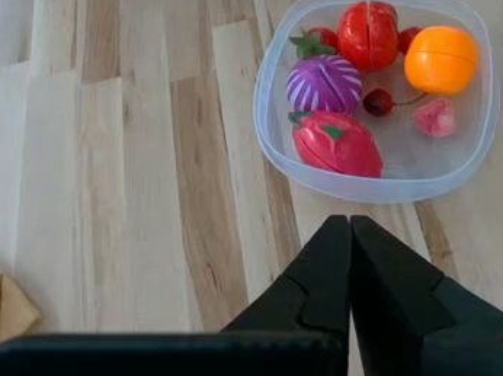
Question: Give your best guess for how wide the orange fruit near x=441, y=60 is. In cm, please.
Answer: 5.2 cm

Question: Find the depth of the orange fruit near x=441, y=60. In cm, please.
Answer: 33.7 cm

